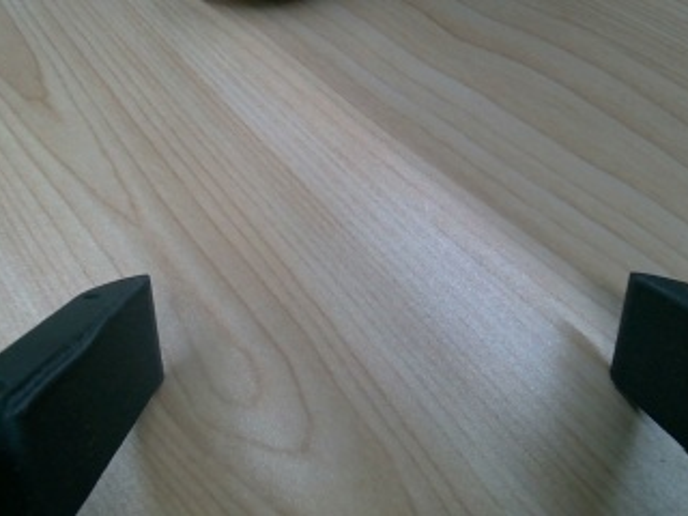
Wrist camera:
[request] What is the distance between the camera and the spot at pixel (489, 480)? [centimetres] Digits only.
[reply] 8.2
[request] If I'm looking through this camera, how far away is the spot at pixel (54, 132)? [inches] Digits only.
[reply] 4.6
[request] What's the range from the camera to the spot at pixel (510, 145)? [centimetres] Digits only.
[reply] 11.9
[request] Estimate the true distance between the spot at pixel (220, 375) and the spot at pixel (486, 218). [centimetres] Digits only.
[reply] 6.8
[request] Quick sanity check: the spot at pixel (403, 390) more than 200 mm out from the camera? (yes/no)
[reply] No
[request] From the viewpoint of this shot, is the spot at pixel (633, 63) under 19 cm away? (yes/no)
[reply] Yes
